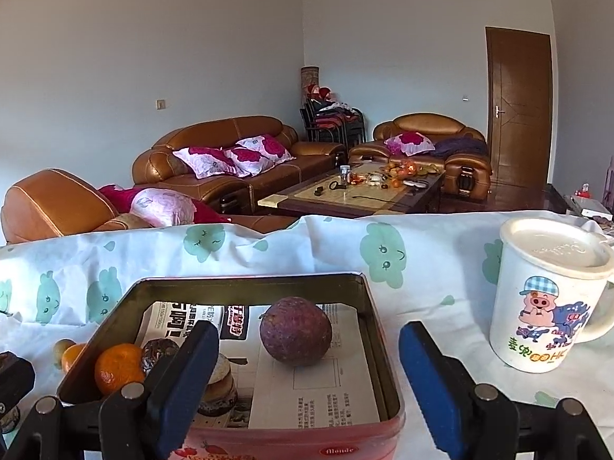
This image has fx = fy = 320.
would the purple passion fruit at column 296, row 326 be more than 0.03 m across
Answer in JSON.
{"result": true}
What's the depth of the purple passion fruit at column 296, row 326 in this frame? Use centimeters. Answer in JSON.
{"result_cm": 20.5}
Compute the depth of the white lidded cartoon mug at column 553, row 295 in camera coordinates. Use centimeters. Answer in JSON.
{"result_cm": 15.8}
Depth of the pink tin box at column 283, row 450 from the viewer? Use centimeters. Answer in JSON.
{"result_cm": 13.0}
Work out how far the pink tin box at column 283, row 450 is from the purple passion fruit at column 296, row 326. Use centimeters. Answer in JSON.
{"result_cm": 8.7}
